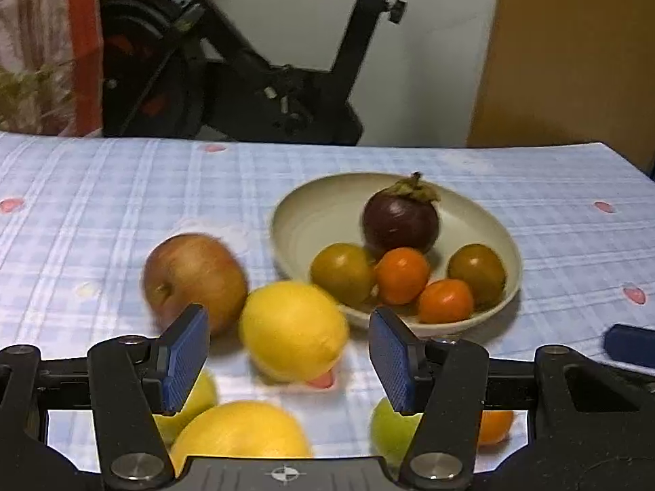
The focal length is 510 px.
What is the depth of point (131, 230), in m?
0.40
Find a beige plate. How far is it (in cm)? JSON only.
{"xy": [320, 213], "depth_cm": 42.2}
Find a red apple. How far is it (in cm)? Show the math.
Position in the image: (192, 269)
Endpoints: (142, 277), (247, 288)
Span in the image = √((247 - 142)² + (288 - 277)²) = 106 px
Real span ≈ 6.3 cm
Distance = focal length × real span / span in the image = 510 × 6.3 / 106 = 30.3 cm
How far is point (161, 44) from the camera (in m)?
1.17
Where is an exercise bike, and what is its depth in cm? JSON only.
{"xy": [161, 85], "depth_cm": 124.3}
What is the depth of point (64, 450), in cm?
22.2
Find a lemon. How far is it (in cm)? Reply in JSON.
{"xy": [245, 428], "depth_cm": 19.7}
